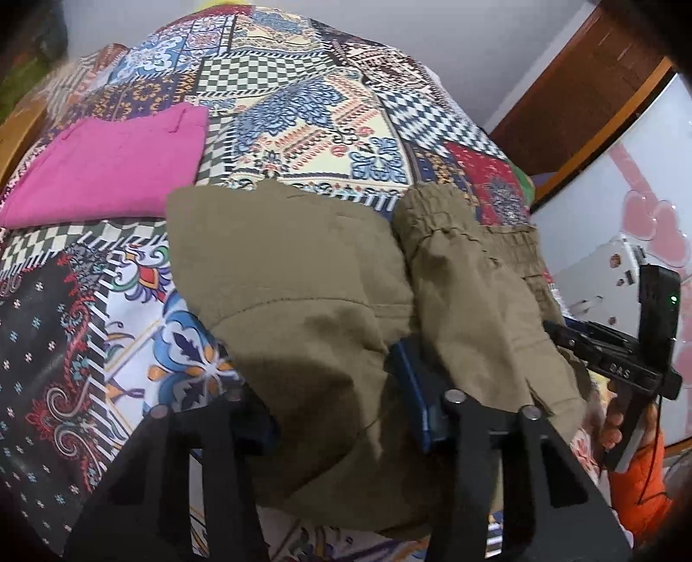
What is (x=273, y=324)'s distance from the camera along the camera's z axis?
0.094 metres

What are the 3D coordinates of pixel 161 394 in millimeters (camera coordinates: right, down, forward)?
(-87, 55, 94)

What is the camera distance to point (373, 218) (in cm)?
17.6

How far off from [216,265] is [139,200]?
124 millimetres

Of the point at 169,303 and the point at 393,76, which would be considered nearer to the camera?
the point at 169,303

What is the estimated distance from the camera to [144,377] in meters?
0.106

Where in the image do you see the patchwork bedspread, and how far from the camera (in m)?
[302,107], 0.199 m

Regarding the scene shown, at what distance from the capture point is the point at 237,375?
0.373ft

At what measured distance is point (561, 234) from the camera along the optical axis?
3.259 ft

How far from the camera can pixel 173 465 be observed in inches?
1.90

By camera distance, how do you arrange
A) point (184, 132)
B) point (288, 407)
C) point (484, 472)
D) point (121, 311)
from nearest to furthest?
1. point (484, 472)
2. point (288, 407)
3. point (121, 311)
4. point (184, 132)

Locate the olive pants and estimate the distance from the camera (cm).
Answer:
(302, 277), 10.8 cm

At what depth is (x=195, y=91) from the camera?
251 millimetres

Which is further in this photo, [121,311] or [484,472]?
[121,311]

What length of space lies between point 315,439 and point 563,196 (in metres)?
1.451

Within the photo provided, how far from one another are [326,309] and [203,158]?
207 mm

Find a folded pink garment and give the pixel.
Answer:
[108,173]

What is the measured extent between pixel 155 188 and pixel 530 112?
7.687ft

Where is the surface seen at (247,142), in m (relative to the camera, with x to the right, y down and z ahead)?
(-0.090, -0.123, 0.205)

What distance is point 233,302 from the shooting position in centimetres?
9.5
